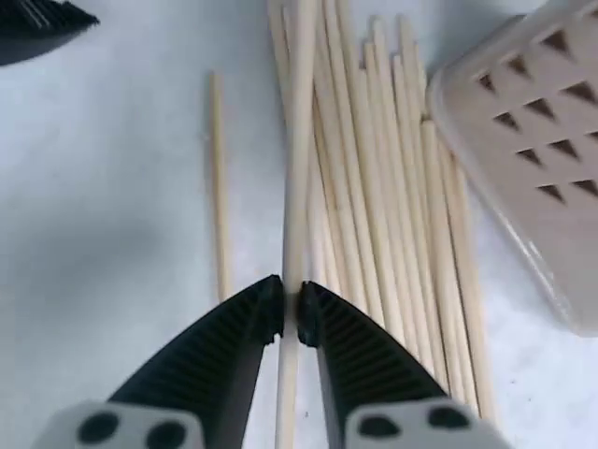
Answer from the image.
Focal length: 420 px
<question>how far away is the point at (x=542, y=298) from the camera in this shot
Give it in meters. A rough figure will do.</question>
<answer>0.20 m.</answer>
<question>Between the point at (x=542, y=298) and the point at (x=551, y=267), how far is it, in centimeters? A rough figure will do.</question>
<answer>Roughly 2 cm in a straight line.</answer>
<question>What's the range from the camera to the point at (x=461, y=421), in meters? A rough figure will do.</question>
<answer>Approximately 0.08 m.</answer>
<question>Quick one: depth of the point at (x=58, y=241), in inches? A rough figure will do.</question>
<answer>Approximately 7 in.</answer>
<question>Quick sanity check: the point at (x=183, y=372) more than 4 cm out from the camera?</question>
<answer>Yep.</answer>
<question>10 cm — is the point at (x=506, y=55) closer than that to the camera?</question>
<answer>Nope.</answer>
